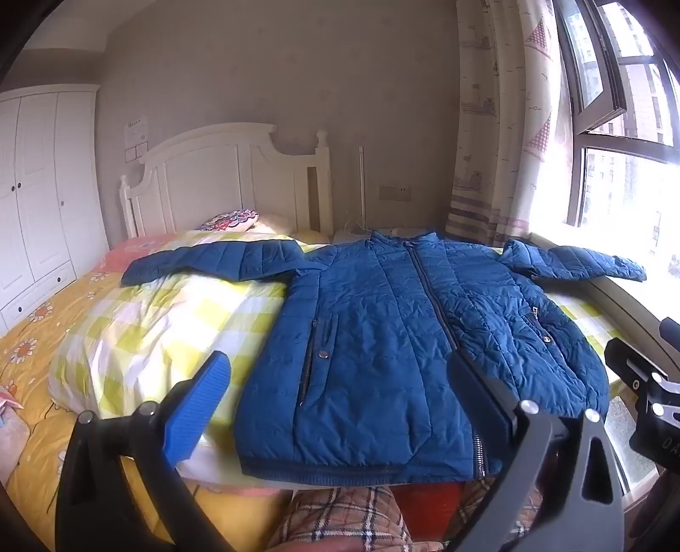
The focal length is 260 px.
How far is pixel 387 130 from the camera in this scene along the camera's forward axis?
122.5 cm

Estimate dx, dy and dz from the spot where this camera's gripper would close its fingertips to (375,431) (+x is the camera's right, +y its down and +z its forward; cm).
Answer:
(3.6, 11.4, 9.4)

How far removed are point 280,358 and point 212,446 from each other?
0.152 meters

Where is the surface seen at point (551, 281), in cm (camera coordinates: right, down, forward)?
(48.4, 0.3, 45.7)

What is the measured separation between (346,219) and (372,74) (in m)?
0.861

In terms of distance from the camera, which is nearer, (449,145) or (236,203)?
(449,145)

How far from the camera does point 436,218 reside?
1414 mm

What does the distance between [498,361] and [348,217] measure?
1.274m

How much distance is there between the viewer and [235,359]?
0.350 metres

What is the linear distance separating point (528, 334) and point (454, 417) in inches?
8.26

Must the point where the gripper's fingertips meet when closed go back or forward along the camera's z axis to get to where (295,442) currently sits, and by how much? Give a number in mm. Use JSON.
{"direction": "forward", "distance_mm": 94}

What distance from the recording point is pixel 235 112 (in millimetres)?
1212

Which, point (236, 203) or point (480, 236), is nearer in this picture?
point (480, 236)

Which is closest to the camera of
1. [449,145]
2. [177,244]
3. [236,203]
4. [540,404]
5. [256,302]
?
[540,404]

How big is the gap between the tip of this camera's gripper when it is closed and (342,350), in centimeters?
21.6

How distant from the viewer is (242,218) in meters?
1.179

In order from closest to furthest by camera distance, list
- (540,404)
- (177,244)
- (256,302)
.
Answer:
(540,404), (256,302), (177,244)

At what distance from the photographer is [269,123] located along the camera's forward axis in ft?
4.070

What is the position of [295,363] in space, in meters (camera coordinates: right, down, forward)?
(-0.055, 0.107, 0.322)

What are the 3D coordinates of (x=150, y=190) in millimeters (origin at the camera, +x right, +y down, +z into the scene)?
(-1298, -615, 1391)

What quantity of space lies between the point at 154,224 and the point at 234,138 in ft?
2.848

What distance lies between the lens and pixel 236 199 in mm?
1403

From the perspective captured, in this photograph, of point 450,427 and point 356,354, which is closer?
point 450,427

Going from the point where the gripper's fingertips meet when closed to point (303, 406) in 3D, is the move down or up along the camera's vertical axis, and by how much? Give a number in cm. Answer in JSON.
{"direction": "down", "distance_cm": 10.2}

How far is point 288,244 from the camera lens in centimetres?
61.1

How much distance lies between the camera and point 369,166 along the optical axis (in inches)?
52.04

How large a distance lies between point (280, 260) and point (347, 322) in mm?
249
